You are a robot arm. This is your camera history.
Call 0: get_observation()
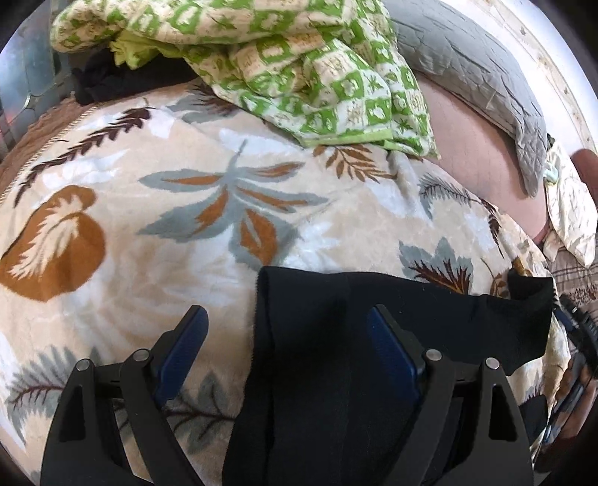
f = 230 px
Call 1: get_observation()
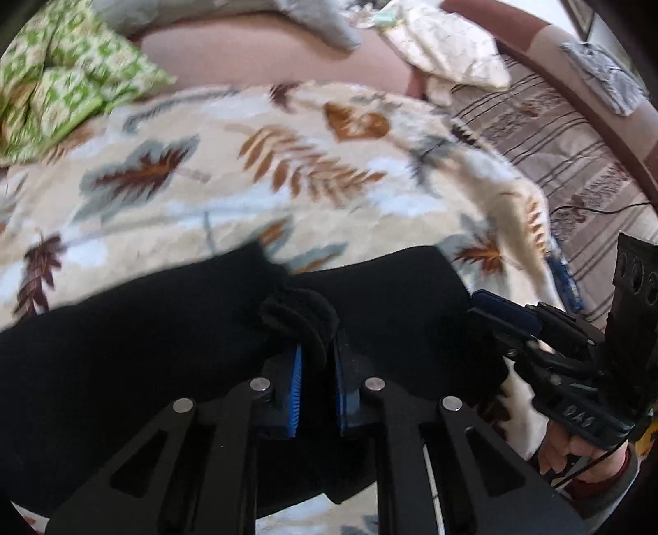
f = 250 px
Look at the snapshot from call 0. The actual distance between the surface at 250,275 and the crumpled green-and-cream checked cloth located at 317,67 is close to 9.7 inches.
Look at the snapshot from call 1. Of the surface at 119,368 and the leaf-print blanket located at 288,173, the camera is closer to the surface at 119,368.
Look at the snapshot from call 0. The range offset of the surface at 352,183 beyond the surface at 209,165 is 1.5 inches.
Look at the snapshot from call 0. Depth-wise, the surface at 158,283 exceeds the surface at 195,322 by 1.4 inches.
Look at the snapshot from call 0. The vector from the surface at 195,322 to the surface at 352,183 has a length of 8.1 inches.
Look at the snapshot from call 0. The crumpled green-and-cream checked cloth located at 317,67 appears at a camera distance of 8.3 inches.
